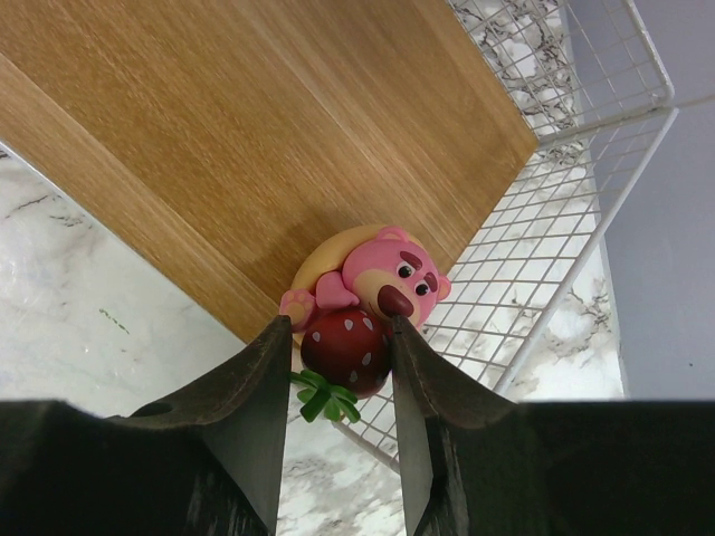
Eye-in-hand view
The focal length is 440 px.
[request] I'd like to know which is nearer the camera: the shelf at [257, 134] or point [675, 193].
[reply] shelf at [257, 134]
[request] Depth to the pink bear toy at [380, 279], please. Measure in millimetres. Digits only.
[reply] 148
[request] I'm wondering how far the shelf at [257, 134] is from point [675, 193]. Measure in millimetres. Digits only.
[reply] 283
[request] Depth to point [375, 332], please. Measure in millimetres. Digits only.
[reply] 141
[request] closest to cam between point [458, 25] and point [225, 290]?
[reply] point [225, 290]
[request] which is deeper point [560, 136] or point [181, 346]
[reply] point [560, 136]
